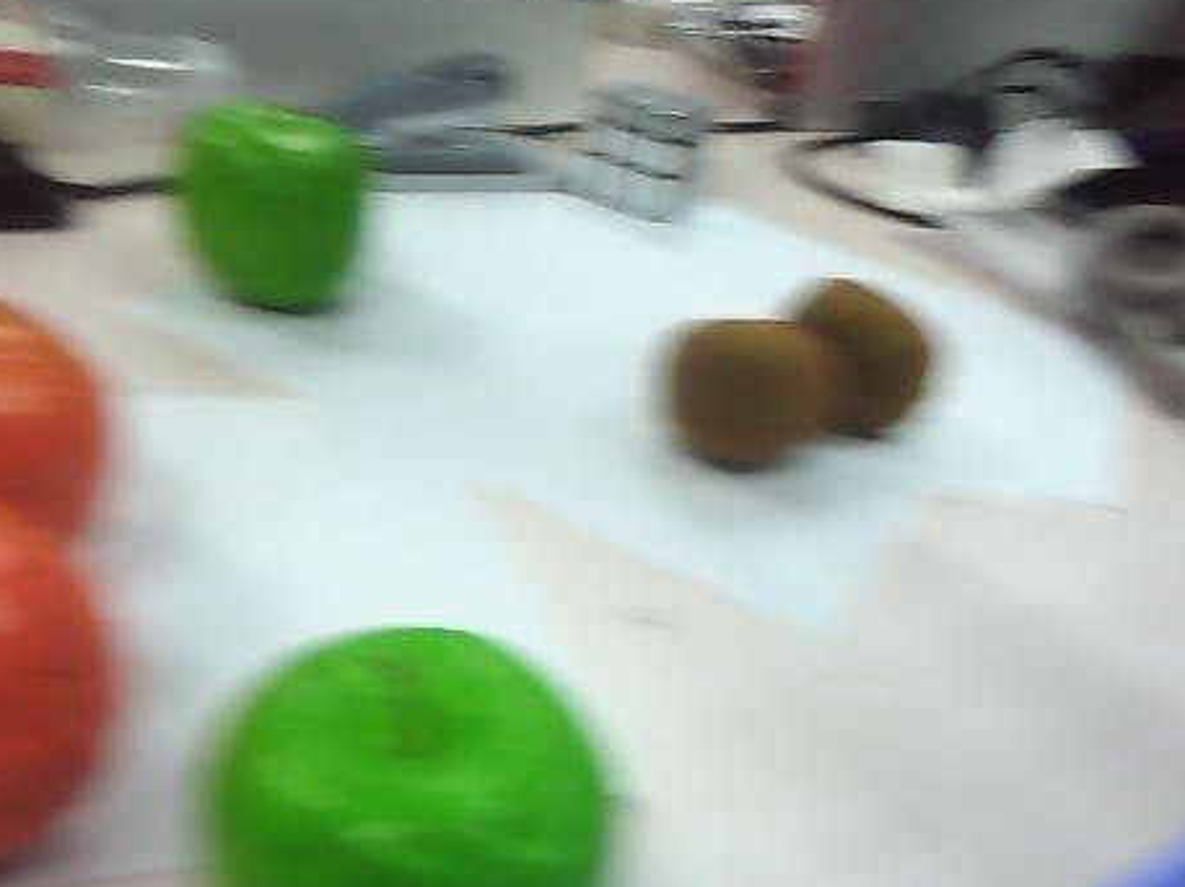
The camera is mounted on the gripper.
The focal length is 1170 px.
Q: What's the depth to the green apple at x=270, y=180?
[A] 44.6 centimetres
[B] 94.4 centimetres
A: A
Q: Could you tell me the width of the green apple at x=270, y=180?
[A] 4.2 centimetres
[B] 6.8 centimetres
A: B
